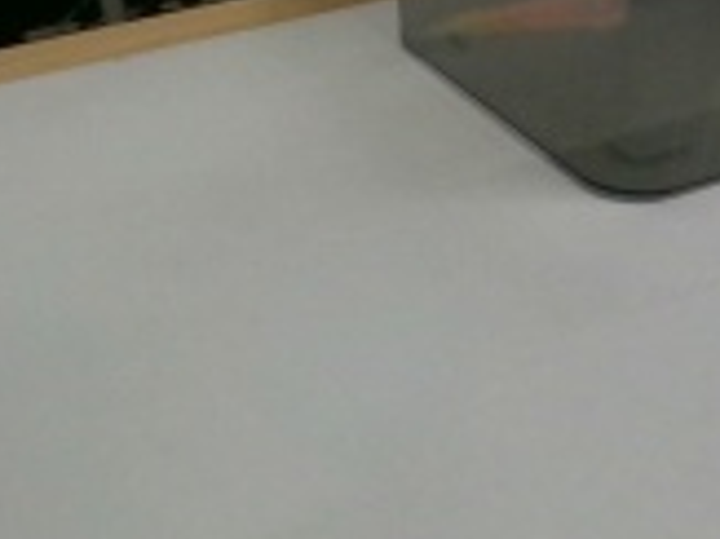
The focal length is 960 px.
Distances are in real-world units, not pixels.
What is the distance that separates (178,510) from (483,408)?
75 mm

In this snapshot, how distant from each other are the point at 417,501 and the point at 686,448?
6.2 cm

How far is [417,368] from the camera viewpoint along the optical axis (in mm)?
241

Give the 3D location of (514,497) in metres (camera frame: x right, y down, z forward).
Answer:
(0.033, 0.049, 0.205)

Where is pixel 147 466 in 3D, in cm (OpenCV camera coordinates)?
(-4.9, 4.6, 21.9)

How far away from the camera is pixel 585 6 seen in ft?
0.913

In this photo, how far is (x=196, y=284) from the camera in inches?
10.90

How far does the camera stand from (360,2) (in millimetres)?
463

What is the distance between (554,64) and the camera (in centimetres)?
30.2

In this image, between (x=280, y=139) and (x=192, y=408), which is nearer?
(x=192, y=408)

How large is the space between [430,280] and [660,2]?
96 mm

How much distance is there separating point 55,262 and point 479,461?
14.9 centimetres

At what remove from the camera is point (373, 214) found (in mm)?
302

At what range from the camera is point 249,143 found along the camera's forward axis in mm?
346

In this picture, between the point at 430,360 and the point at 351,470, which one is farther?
the point at 430,360

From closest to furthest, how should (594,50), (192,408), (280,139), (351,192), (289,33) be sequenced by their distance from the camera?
1. (192,408)
2. (594,50)
3. (351,192)
4. (280,139)
5. (289,33)

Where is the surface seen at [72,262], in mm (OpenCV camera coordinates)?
(-87, -2, 290)

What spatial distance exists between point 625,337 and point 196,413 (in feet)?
0.360

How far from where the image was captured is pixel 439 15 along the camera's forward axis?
1.193 feet

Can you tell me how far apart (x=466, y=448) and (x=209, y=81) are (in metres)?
0.225

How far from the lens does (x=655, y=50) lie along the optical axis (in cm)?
27.1

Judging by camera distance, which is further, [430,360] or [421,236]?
[421,236]

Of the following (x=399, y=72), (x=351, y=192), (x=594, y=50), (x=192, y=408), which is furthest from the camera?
(x=399, y=72)
